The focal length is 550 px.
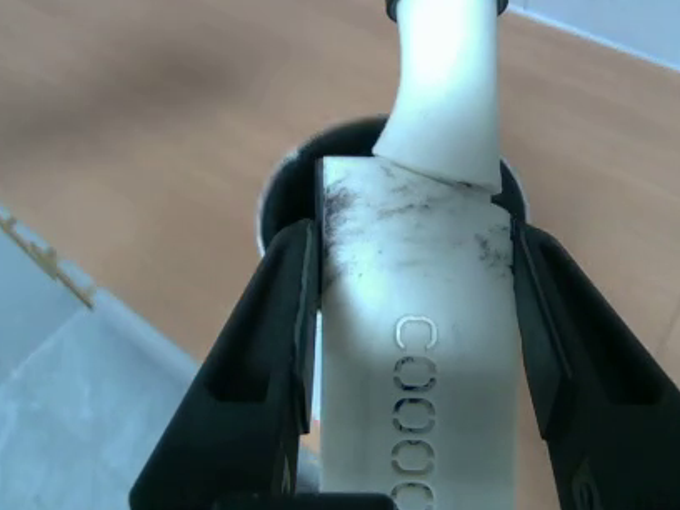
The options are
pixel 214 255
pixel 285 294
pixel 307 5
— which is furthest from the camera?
pixel 307 5

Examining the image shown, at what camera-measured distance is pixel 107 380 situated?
1.418 meters

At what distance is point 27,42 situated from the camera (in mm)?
819

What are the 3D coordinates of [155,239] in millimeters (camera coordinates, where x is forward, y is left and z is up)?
(579, 190, 17)

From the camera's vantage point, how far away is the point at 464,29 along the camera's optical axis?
12.1cm

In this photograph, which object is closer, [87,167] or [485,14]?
[485,14]

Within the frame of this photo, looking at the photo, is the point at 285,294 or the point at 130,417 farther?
the point at 130,417

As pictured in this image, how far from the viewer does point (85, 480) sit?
129.4cm

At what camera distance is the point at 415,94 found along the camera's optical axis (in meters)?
0.122

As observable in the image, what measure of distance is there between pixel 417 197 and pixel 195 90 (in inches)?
26.24

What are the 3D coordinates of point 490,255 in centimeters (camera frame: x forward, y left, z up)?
(11.8, -3.3, 0.0)

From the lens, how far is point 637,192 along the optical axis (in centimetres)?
56.6

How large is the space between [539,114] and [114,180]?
0.506 m

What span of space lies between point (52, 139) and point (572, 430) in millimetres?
736

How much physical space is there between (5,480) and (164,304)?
1.108 m

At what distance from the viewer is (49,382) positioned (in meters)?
1.434

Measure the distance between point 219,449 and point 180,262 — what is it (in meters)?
0.507

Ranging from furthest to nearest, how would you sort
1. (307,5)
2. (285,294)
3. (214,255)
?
1. (307,5)
2. (214,255)
3. (285,294)

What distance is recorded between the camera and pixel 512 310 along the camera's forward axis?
0.119m

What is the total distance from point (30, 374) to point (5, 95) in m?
0.945

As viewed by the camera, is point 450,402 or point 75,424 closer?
point 450,402

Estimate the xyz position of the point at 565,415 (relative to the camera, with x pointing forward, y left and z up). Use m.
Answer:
(0.085, -0.036, -0.026)

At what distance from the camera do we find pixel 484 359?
117 mm
